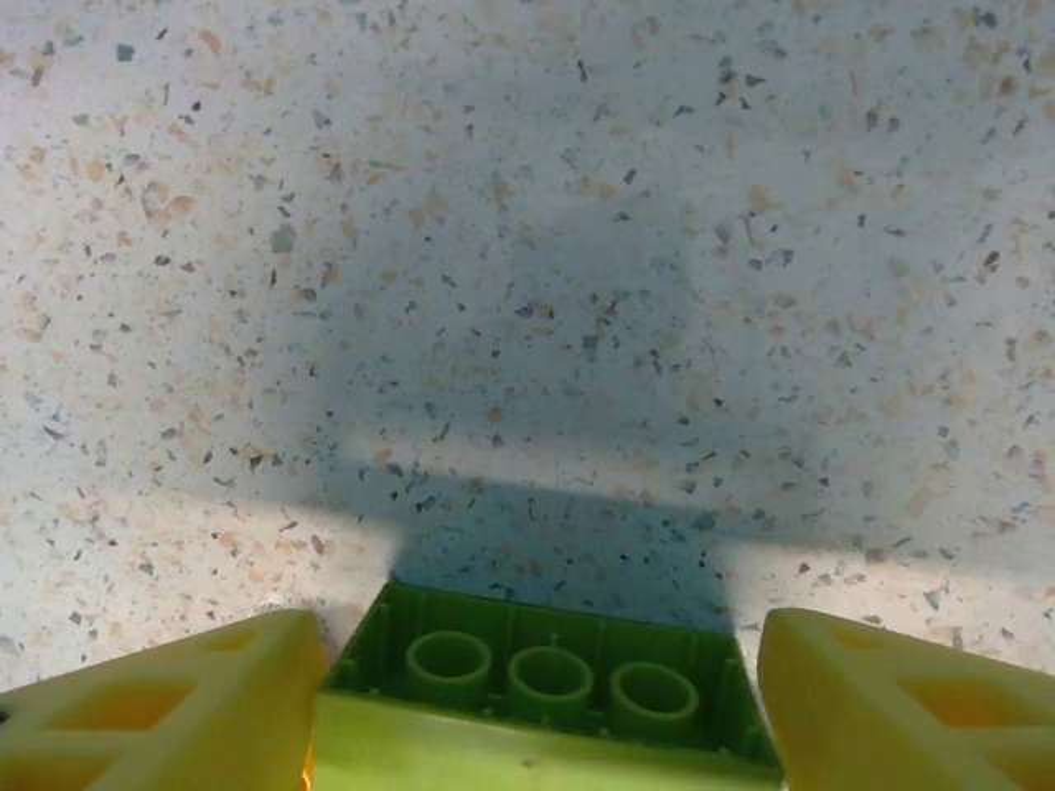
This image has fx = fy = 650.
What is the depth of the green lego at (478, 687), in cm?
9.3
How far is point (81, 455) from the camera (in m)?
0.119
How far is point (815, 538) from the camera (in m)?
0.109
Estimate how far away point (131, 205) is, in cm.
10.9
